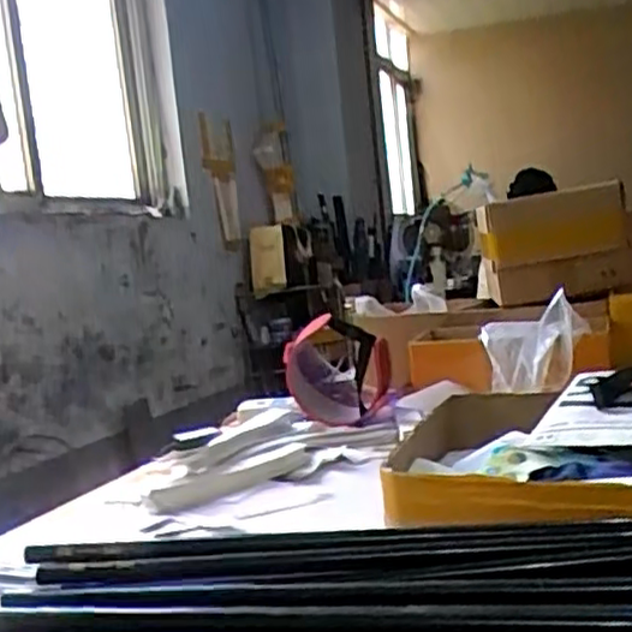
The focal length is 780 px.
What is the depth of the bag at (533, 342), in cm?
120.3
